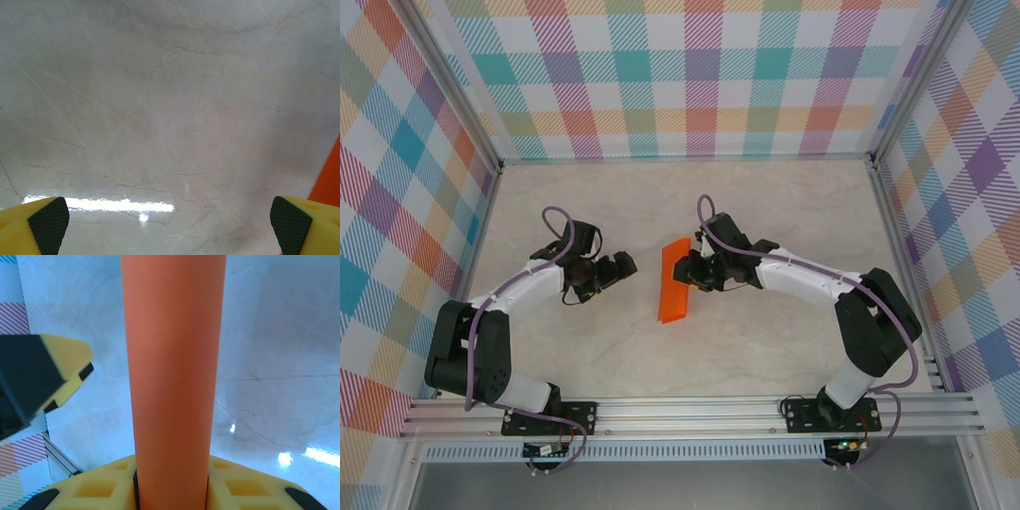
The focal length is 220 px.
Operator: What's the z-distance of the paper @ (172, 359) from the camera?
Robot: Around 2.1 in
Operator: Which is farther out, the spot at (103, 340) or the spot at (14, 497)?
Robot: The spot at (14, 497)
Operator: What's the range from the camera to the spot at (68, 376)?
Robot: Around 5.9 in
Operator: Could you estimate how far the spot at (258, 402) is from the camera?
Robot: Around 6.6 in
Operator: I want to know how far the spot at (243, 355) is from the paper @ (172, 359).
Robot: Around 5.1 in
